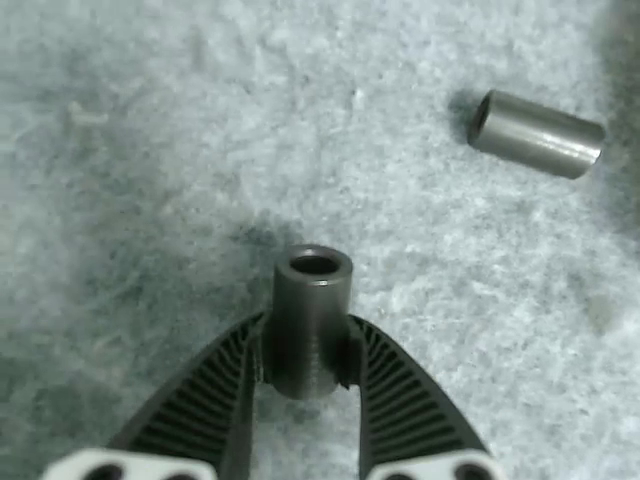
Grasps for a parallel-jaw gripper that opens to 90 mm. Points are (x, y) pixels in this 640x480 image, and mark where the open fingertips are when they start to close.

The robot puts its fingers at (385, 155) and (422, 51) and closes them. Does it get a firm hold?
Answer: No

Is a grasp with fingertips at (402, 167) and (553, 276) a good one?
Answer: No

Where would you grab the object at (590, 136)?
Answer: [[512, 199], [539, 91]]

